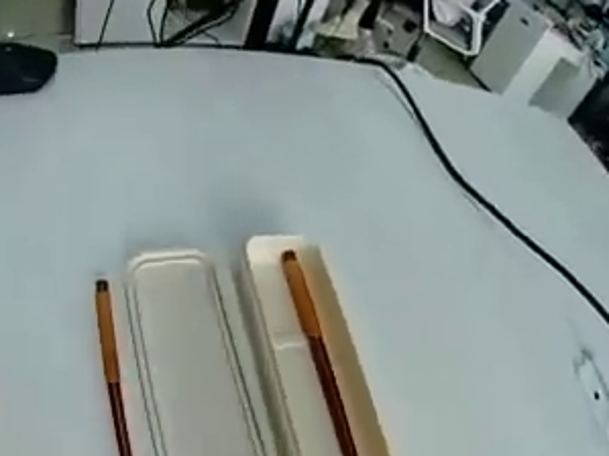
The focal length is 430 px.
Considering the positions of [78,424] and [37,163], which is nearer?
[78,424]

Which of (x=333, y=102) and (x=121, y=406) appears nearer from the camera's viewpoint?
(x=121, y=406)

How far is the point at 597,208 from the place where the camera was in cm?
63.4

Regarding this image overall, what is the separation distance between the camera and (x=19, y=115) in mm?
299

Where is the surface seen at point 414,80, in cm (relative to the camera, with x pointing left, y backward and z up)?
(-16.7, -60.1, 22.1)

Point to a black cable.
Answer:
[504,220]

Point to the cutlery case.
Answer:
[188, 363]

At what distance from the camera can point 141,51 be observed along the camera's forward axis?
0.416 meters

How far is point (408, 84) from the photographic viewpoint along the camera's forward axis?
1.898 feet

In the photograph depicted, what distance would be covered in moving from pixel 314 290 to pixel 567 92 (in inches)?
137.21

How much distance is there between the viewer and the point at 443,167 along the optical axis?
18.06 inches

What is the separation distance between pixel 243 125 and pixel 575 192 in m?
0.563

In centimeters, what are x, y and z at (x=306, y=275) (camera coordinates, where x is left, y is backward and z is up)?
(-0.1, -27.8, -3.1)

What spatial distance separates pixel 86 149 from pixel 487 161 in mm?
462

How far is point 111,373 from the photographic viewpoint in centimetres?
19.7

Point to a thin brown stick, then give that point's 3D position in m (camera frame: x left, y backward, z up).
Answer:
(113, 387), at (0.097, -0.193, -0.081)

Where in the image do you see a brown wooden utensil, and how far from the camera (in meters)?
(320, 367), 0.242 meters

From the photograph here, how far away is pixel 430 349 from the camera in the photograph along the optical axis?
29.2 centimetres

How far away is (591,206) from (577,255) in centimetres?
20.7

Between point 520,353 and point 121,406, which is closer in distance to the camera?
point 121,406

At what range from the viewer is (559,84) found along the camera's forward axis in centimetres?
277.3
